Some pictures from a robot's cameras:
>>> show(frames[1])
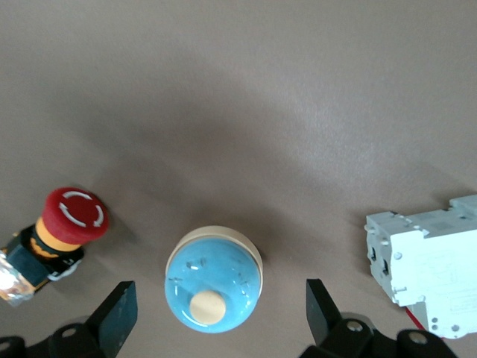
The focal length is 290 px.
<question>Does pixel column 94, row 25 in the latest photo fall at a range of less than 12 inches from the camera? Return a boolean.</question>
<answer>true</answer>
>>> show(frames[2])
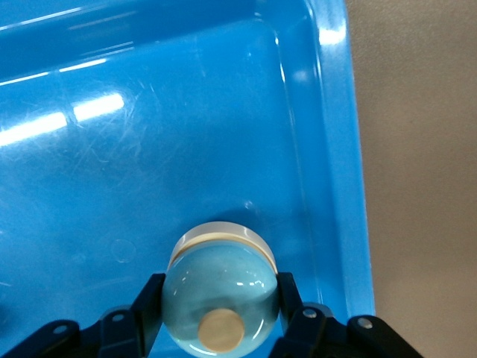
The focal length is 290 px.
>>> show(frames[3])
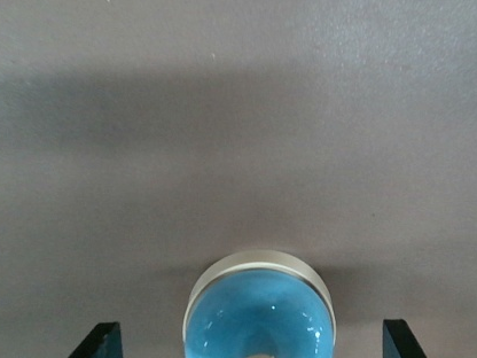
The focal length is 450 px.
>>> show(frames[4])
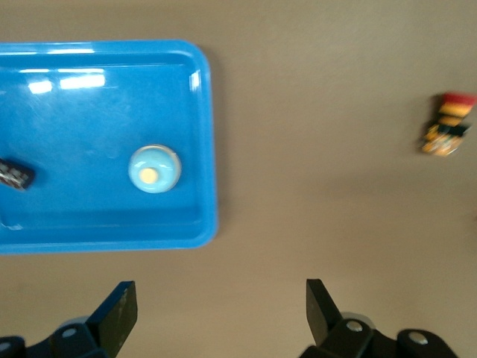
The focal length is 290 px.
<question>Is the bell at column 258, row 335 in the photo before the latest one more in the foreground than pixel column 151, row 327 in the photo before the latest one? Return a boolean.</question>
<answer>true</answer>
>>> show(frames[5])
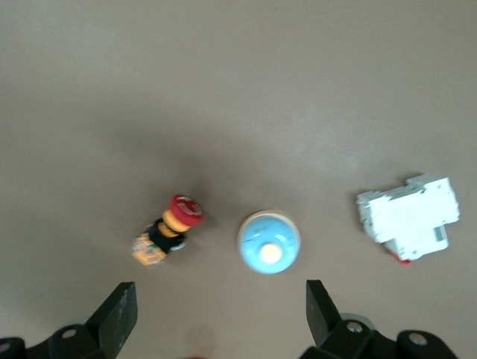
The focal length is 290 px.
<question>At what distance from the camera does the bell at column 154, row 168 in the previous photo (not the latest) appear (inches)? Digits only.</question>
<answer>13.8</answer>
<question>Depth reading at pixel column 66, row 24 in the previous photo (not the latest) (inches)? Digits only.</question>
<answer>13.5</answer>
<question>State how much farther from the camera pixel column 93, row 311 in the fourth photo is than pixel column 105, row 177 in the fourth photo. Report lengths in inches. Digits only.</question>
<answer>2.5</answer>
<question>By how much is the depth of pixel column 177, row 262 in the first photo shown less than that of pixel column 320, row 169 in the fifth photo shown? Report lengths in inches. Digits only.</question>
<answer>5.4</answer>
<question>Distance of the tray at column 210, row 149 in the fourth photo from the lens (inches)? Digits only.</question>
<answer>14.1</answer>
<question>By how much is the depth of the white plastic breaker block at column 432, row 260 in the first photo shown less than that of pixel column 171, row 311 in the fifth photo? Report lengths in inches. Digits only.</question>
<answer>7.2</answer>
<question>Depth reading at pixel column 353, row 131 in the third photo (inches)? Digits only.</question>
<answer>6.9</answer>
